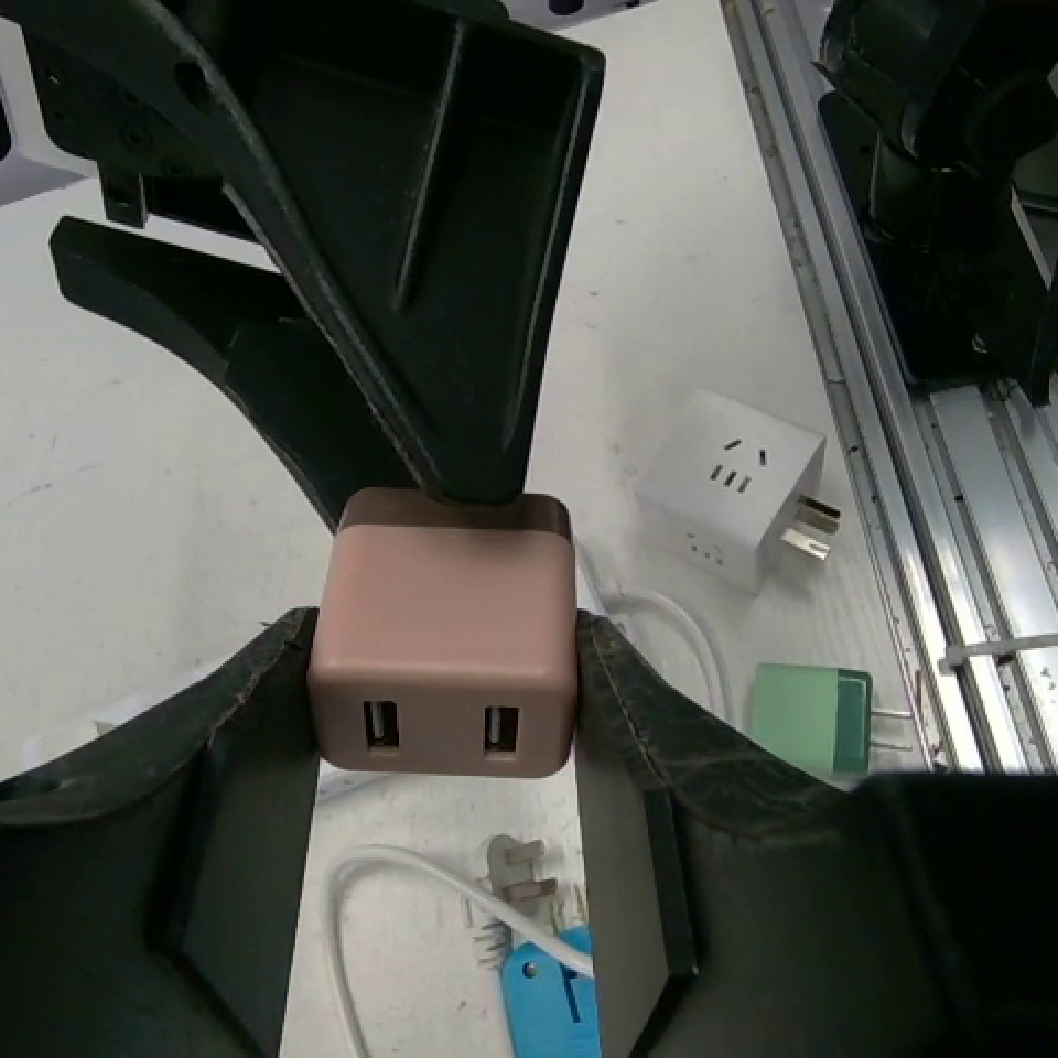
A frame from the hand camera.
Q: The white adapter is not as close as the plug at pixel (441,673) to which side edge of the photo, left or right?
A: Left.
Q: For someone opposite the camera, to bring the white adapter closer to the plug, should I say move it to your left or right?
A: Right.
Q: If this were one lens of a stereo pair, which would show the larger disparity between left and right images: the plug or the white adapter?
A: The plug.
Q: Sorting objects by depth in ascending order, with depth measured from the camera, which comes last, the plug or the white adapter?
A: The white adapter.
